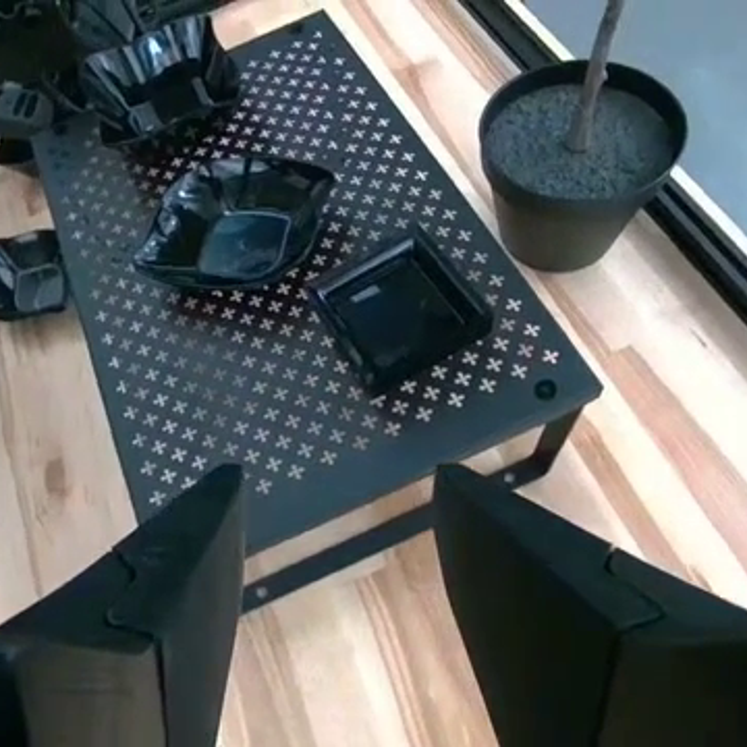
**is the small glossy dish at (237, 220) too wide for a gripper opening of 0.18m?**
no

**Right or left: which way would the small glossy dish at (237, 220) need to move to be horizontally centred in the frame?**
right

